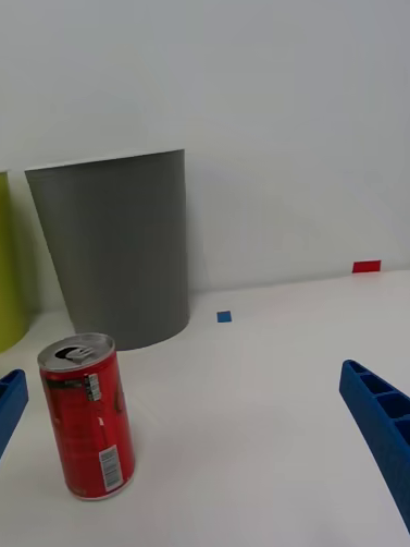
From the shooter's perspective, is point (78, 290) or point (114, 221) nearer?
point (114, 221)

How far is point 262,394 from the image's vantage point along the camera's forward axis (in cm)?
40.5

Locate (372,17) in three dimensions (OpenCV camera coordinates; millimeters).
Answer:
(232, -354, 582)

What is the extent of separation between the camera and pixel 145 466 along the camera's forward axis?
32.8cm

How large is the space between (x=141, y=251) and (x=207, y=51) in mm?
309

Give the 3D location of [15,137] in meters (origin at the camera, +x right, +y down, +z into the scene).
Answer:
(-0.277, -0.199, 0.602)

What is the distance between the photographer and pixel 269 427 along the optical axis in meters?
0.36

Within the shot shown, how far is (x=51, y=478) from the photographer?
32.4 centimetres

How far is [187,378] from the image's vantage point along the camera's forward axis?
445mm

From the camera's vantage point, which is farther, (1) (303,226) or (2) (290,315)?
(1) (303,226)

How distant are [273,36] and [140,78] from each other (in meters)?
0.19

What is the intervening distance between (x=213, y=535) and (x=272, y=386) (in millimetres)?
169

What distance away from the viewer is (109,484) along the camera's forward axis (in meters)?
0.30

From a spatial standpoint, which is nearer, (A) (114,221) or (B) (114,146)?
(A) (114,221)

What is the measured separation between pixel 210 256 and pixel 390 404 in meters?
0.56

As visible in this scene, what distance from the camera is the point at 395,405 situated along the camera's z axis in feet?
0.42

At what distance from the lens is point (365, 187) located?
2.166ft
